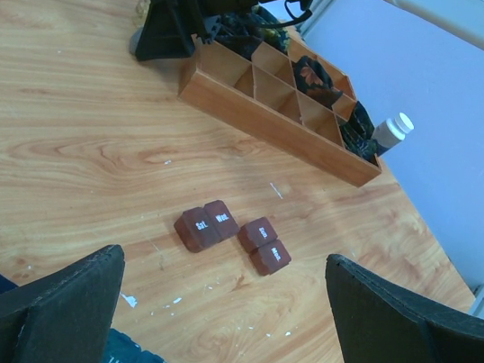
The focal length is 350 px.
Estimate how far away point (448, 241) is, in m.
0.754
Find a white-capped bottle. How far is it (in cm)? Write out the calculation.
Position in the image: (392, 131)
Endpoints: (383, 121), (398, 143)
Size in pixels = √((398 − 383)² + (143 − 121)²) = 27 px
Actual size ≈ 4.9 cm
Distance = focal length × actual size / size in pixels = 350 × 4.9 / 27 = 63.5 cm
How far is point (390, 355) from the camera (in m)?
0.090
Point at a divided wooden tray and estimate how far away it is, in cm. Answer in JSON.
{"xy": [252, 95], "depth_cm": 46.4}
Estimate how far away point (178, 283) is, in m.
0.315
